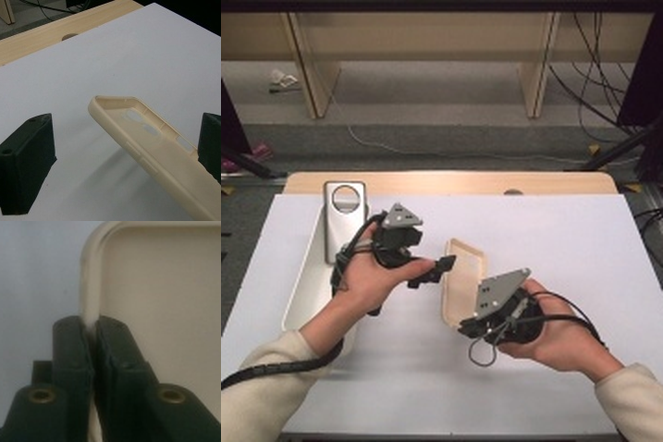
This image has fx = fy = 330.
Which object, the spot at pixel (169, 405) or the spot at pixel (176, 343), has more distance to the camera? Answer: spot at pixel (176, 343)
Tell me if the spot at pixel (181, 266) is nearer to the camera than 2 in. Answer: no
how far away is the spot at pixel (123, 239) from the camera in this shot
[inches] No need to be exact. Digits only. Answer: 4
So is the spot at pixel (122, 313) further from the camera than 8 in, would you say? Answer: no
What distance is the spot at pixel (217, 281) from the camera at in inches? No need to be exact. Digits only. Answer: 4
how far is the spot at pixel (176, 343) from the spot at pixel (181, 266) in real life
[inches] No need to be exact. Digits only. Answer: 1
What's the camera's distance to the spot at pixel (175, 346) in inches? No need to be exact. Digits only. Answer: 4
What's the length of the vector from the spot at pixel (217, 281) to the spot at pixel (175, 346) in inches? No need to be exact. Digits only. Answer: 1
